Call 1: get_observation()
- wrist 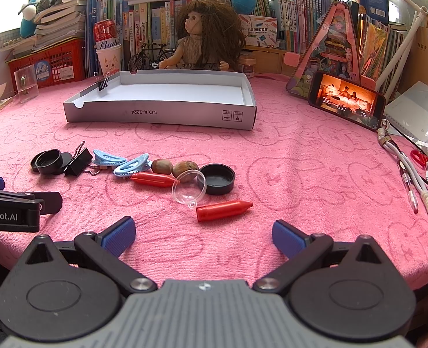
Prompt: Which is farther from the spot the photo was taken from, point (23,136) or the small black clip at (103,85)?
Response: small black clip at (103,85)

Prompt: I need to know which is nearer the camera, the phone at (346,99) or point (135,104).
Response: point (135,104)

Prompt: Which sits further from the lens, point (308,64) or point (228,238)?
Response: point (308,64)

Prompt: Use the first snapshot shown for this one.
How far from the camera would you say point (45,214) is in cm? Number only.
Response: 15.0

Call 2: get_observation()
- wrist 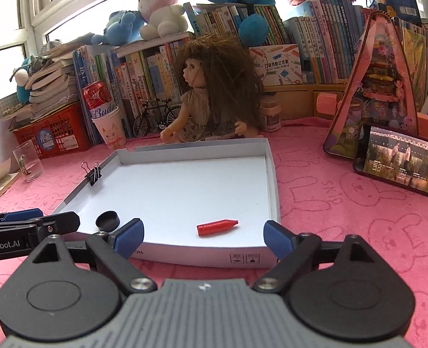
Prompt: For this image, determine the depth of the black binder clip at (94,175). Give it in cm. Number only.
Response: 33.9

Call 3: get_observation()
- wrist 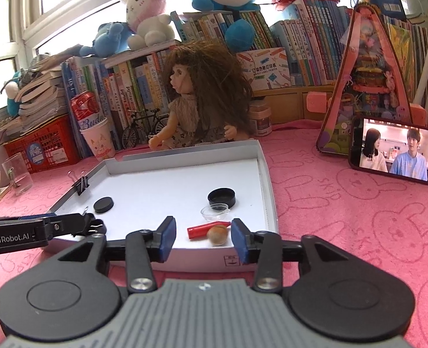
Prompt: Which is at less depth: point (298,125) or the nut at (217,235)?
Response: nut at (217,235)

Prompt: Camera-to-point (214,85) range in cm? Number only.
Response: 35.9

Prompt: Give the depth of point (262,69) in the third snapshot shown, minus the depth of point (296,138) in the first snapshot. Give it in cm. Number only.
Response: 17.4

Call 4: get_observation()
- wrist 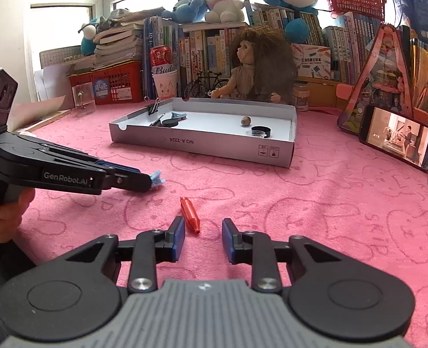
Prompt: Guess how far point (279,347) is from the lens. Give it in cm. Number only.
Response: 3.4

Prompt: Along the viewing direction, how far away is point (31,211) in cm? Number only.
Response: 18.6

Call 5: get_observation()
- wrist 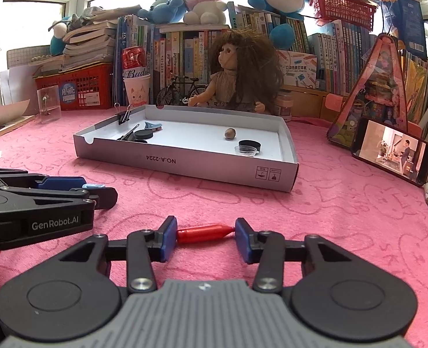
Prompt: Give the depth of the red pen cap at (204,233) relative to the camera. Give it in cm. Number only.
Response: 15.3

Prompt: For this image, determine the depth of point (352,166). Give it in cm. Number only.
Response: 30.6

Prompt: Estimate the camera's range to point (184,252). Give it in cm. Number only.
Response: 15.1

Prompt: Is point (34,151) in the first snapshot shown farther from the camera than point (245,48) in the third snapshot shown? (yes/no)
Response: No.

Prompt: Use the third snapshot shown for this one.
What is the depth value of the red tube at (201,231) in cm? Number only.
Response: 21.5

